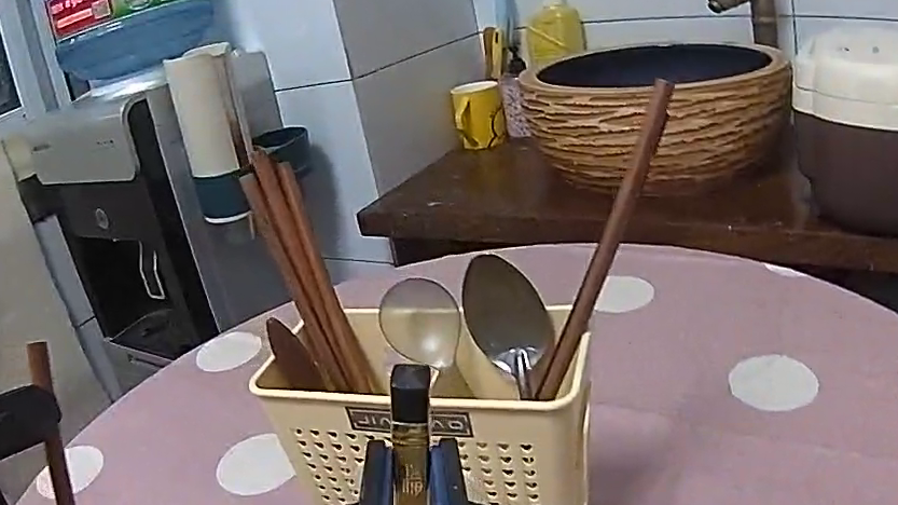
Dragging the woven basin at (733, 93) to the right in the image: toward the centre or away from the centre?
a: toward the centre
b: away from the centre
b

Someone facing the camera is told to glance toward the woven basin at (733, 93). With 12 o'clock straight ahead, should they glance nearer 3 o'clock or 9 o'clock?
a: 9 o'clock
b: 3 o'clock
a

